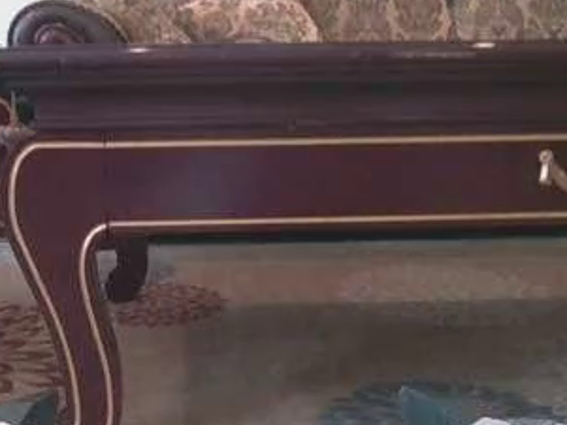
The depth at pixel (172, 299) is 1.57m.
The photo places pixel (119, 273) at a depth of 1.54m.
A straight line from pixel (185, 333) to pixel (242, 294) would be 0.26m long.
The vector from pixel (119, 273) to pixel (473, 29) has a length of 1.57m.
